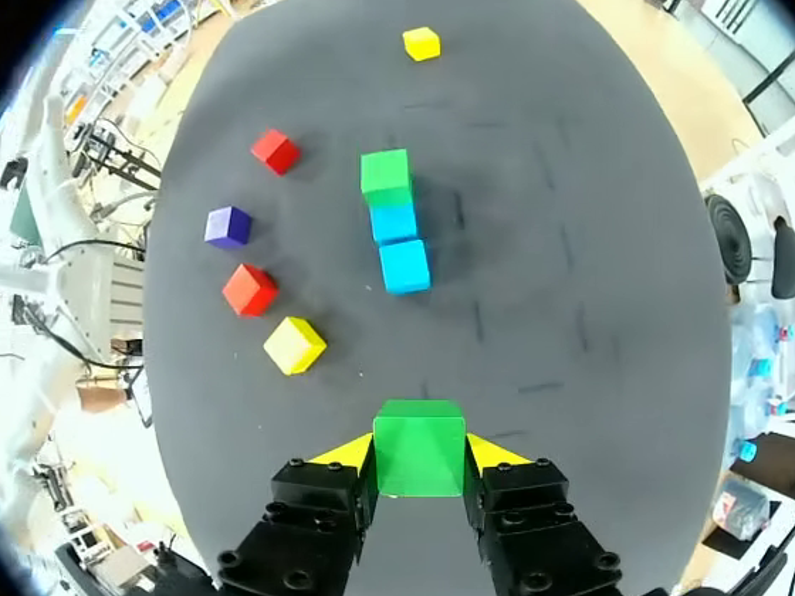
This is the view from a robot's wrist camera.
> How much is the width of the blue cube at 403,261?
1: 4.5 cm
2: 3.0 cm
2
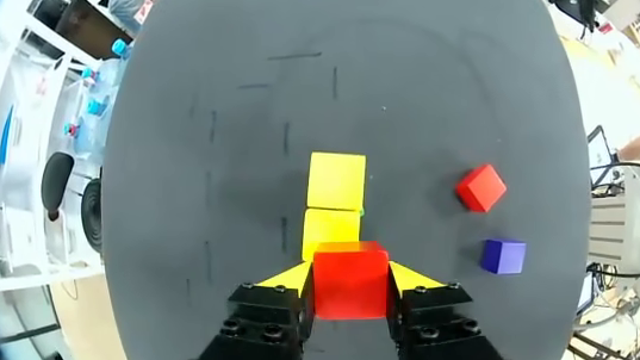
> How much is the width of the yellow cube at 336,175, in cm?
3.0 cm.
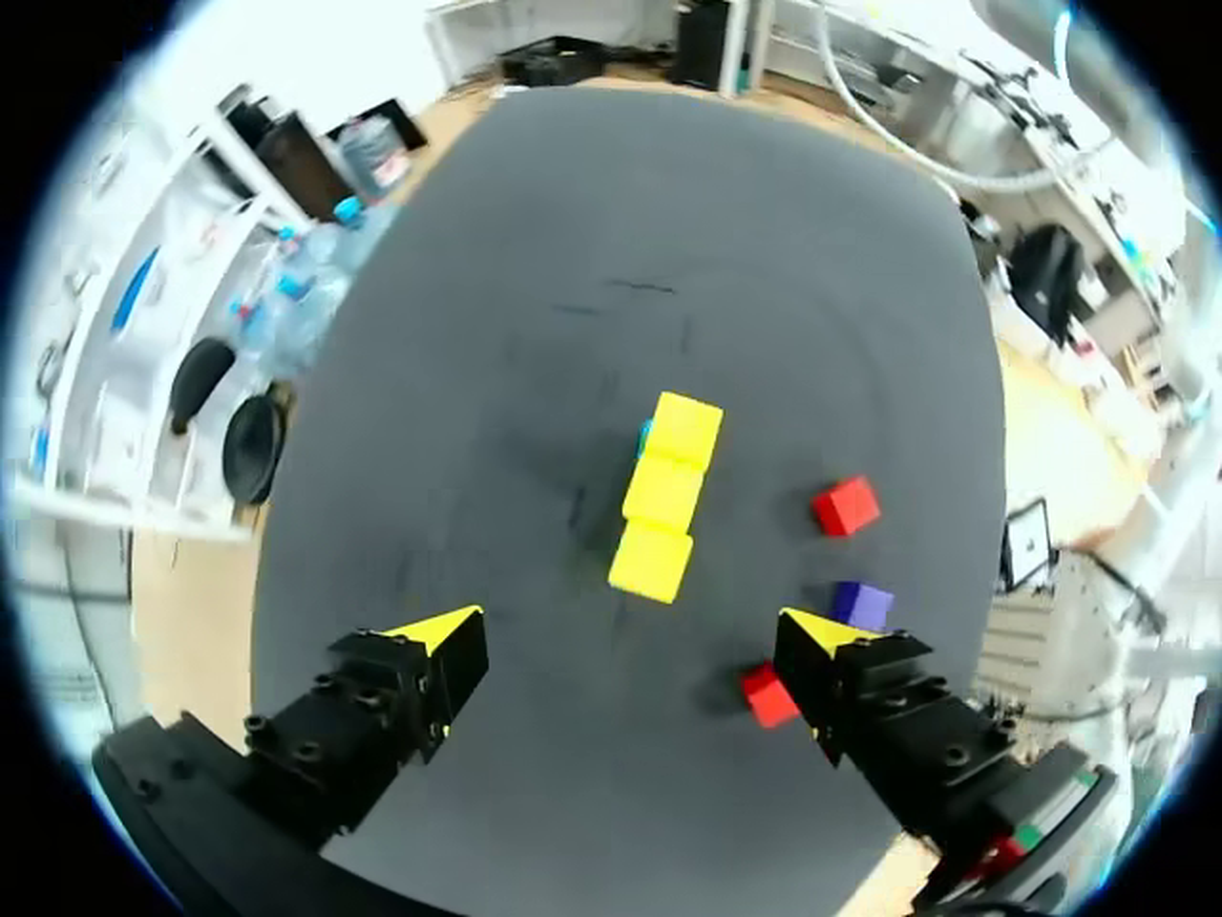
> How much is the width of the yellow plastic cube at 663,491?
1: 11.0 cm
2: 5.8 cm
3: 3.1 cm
3
